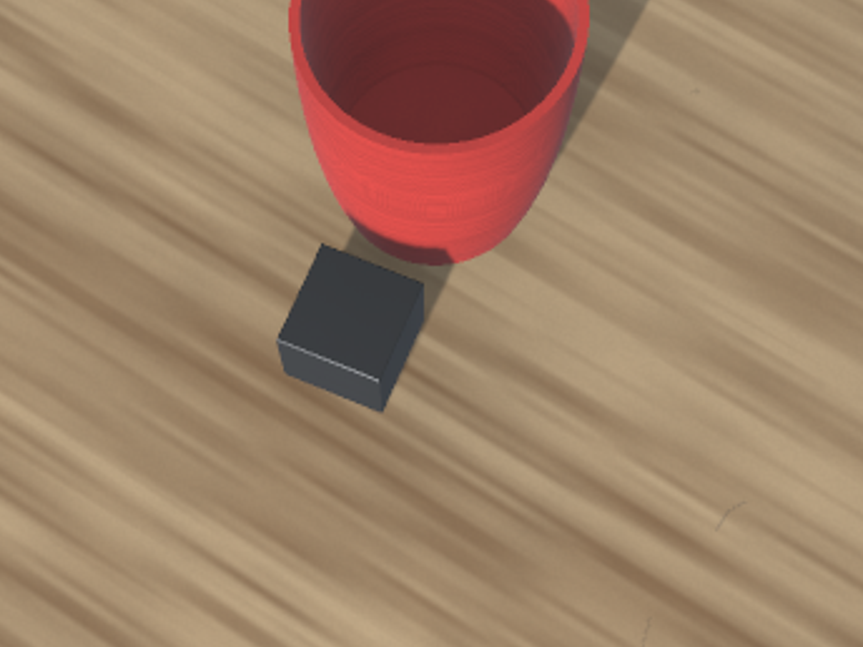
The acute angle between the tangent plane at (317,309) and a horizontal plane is 0°.
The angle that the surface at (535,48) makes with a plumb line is 4°.
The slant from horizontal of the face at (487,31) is 84°.
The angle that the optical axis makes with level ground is 71°.
